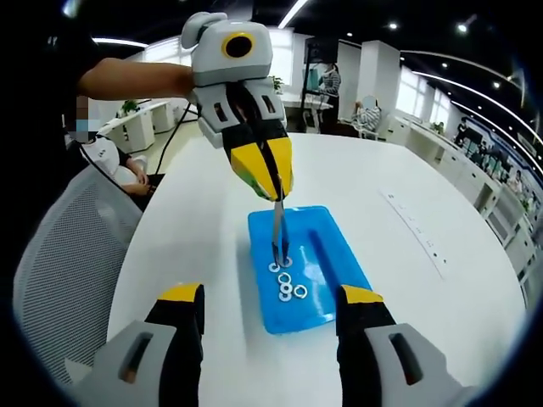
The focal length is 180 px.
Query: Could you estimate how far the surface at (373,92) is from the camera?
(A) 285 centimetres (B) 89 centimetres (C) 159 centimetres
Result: (A)
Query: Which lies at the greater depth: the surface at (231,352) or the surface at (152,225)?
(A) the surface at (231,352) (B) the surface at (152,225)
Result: (B)
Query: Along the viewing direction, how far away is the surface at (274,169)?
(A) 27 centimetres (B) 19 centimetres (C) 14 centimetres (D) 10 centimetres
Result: (C)
